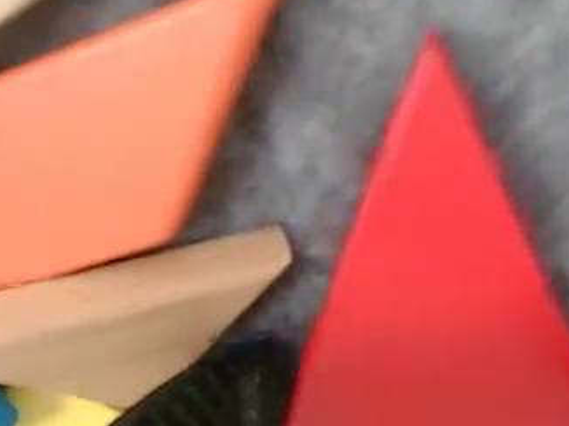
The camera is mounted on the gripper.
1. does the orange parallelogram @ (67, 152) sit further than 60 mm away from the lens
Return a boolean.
true
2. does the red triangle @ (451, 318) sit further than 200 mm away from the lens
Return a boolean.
false
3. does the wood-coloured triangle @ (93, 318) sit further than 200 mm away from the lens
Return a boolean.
false
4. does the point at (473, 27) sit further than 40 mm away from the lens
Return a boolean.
true
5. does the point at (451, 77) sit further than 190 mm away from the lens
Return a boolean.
false
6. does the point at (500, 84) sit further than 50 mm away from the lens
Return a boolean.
true
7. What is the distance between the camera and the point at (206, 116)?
91 mm
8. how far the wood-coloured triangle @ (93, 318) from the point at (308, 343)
30 mm
